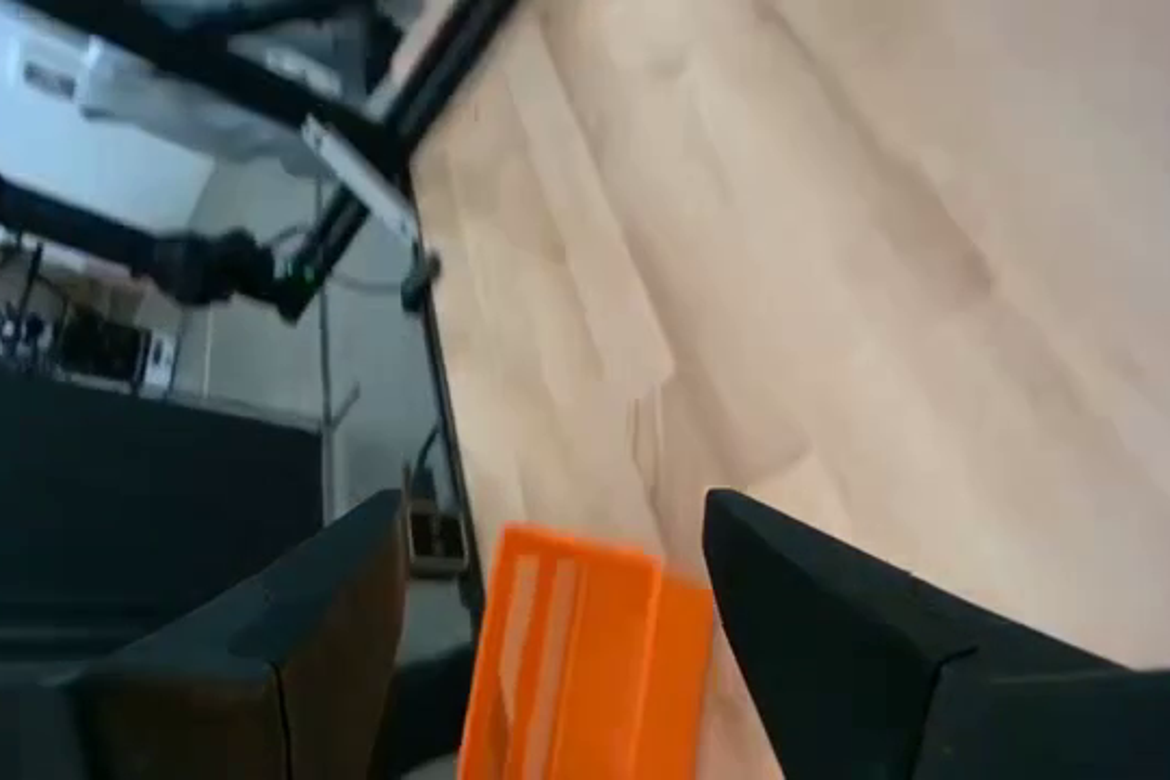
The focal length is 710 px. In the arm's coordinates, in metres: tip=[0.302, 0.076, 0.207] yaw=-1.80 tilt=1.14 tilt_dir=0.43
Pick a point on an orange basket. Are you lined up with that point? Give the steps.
Orange basket: pixel (588, 685)
Where the gripper would land if lowered straight down: (1064, 622)
Gap right in the picture: about -0.222 m
Gap up in the picture: about -0.011 m
Picture right, in the arm's axes = (cos(yaw), sin(yaw)) = (cos(-1.80), sin(-1.80)) = (-0.227, -0.974)
Picture up, in the arm's axes = (-sin(yaw), cos(yaw)) = (0.974, -0.227)
Move = gap right * picture right + gap up * picture up = -0.222 * (-0.227, -0.974) + (-0.011) * (0.974, -0.227) = (0.040, 0.219) m
Goal = tip + move = (0.302, 0.076) + (0.040, 0.219) = (0.342, 0.295) m
Distance to move = sqrt(0.040^2 + 0.219^2) = 0.223 m
Lined up (within 0.02 m)? 0.223 >= 0.02, so no
